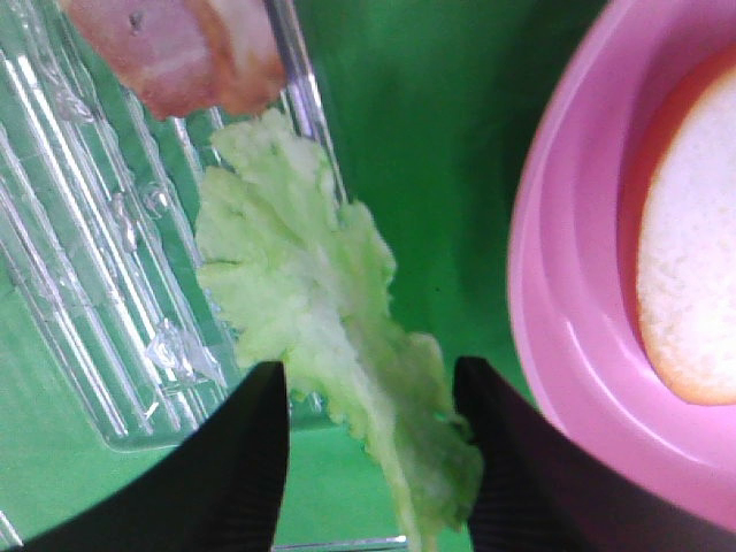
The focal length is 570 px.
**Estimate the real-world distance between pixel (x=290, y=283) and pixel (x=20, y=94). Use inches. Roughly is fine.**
4

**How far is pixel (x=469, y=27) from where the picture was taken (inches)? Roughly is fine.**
6

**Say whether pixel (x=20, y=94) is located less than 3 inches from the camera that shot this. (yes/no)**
No.

